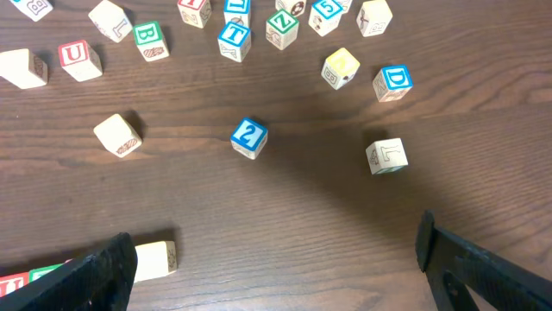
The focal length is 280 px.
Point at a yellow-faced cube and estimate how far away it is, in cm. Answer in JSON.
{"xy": [341, 65], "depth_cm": 32.4}
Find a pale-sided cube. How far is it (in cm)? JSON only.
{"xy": [385, 154], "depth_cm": 29.3}
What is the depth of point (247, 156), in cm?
31.8
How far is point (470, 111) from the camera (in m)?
0.348
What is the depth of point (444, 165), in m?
0.324
